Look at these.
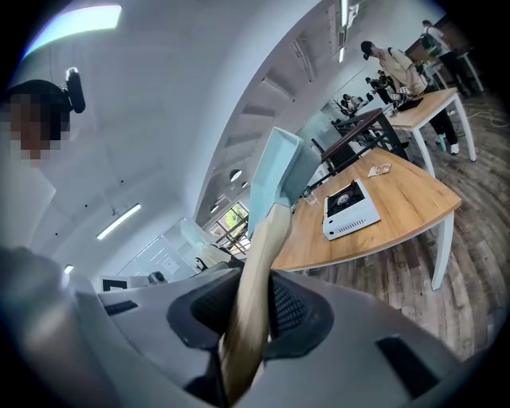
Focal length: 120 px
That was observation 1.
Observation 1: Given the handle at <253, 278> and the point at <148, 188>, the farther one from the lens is the point at <148, 188>.
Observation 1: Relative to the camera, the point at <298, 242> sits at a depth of seventy-seven centimetres.
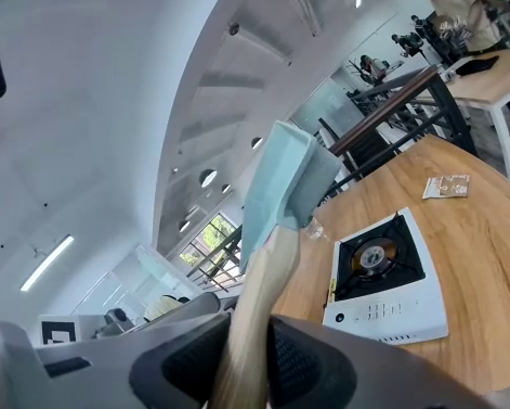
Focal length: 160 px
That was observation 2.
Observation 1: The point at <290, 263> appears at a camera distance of sixty-seven centimetres.
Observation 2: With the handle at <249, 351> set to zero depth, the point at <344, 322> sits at twenty centimetres.
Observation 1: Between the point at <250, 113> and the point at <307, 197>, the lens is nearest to the point at <307, 197>.
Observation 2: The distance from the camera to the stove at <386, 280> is twenty-seven centimetres.
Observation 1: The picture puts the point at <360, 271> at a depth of eighty-four centimetres.
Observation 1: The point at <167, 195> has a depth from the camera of three hundred thirty-one centimetres.
